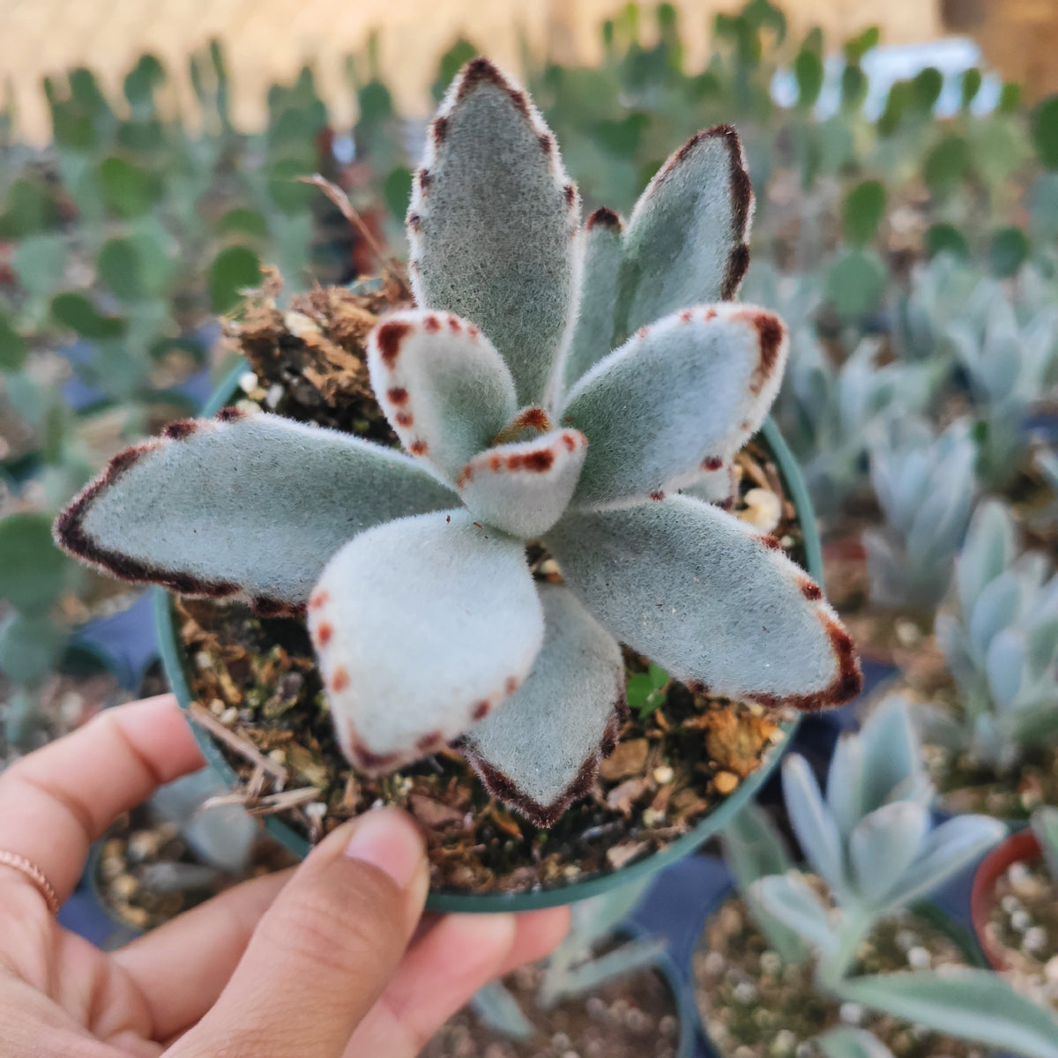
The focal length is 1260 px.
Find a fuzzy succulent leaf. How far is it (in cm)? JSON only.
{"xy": [242, 506], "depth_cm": 18.3}
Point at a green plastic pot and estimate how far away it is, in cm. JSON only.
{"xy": [550, 893], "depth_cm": 21.3}
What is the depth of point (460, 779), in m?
0.218
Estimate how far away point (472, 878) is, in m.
0.217
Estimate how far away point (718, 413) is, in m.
0.163
